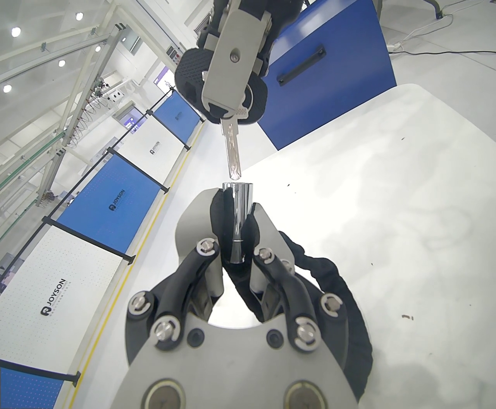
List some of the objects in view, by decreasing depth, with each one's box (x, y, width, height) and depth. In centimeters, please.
- blue partition panel: [154, 91, 46, 53], 441.1 cm
- white partition panel: [119, 117, 65, 66], 362.9 cm
- blue partition panel: [57, 155, 103, 98], 271.4 cm
- blue cabinet: [259, 0, 137, 150], 47.1 cm

